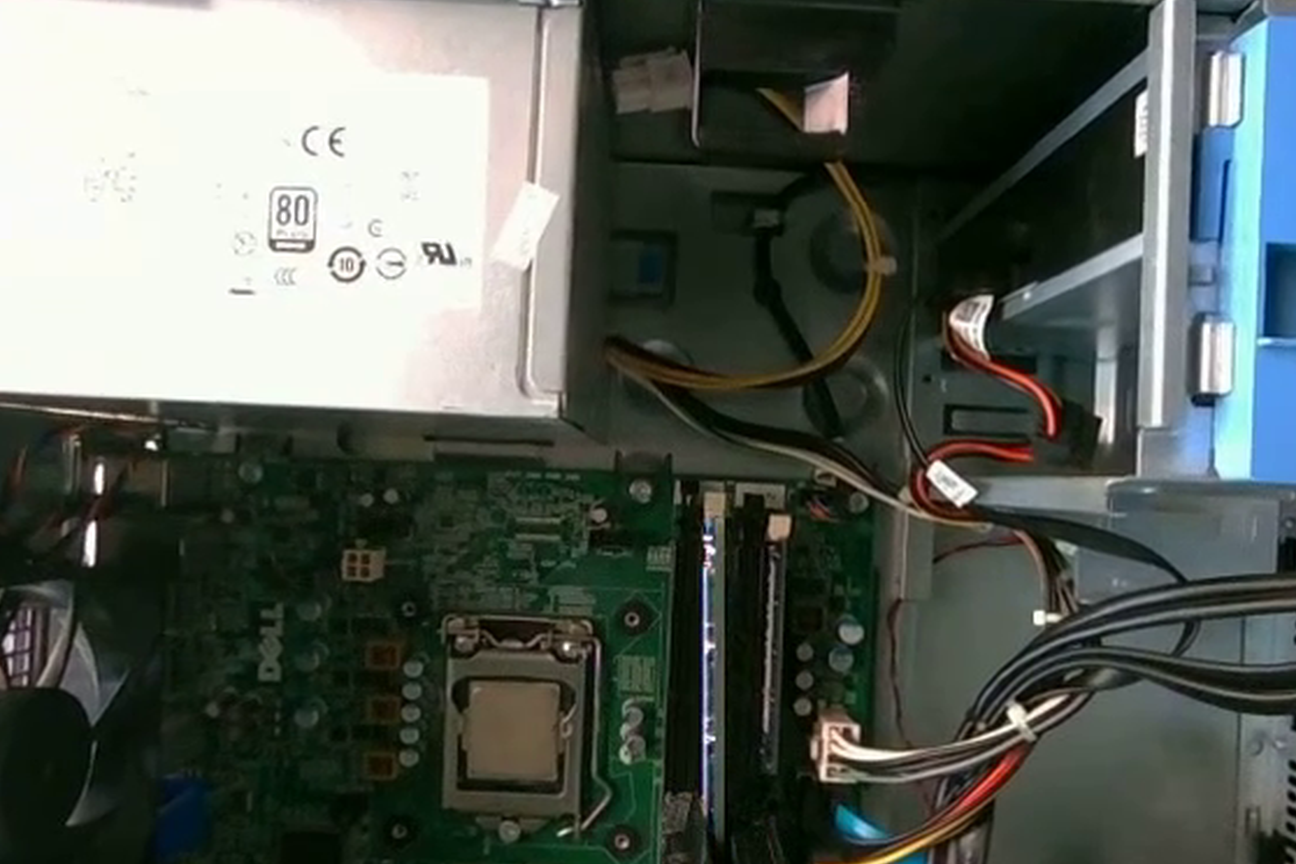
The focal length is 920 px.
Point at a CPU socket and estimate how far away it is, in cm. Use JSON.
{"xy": [514, 670], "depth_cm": 30.4}
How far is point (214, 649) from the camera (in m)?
0.309
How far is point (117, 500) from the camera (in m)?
0.272
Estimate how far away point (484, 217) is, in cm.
16.8
